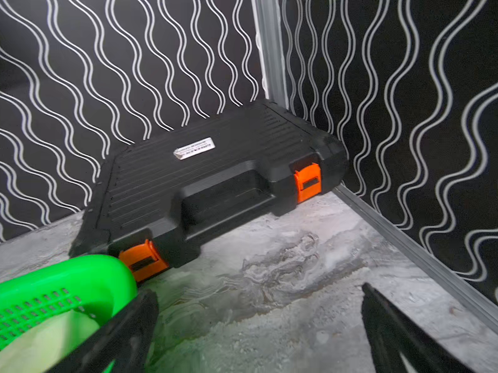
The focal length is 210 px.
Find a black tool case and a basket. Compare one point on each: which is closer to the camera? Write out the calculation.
Black tool case: at (213, 174), depth: about 29.8 cm
Basket: at (68, 274), depth: about 18.7 cm
Compare the depths: 18.7 < 29.8
Answer: basket
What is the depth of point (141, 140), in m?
0.466
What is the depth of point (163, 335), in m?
0.221
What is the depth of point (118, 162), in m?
0.385
